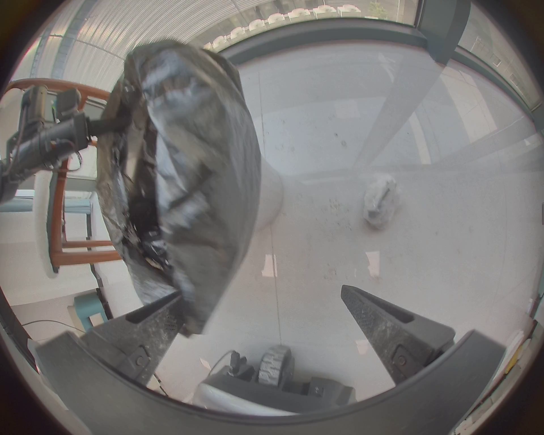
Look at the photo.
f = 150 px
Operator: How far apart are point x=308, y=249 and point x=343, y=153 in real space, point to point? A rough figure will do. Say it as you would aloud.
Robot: twenty-four centimetres
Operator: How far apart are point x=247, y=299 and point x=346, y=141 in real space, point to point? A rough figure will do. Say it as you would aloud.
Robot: forty-nine centimetres
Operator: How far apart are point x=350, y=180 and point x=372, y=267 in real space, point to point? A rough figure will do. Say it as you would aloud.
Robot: twenty centimetres
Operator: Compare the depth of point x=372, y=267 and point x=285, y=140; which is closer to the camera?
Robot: point x=372, y=267
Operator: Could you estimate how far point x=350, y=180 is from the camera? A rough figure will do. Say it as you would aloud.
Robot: thirty centimetres
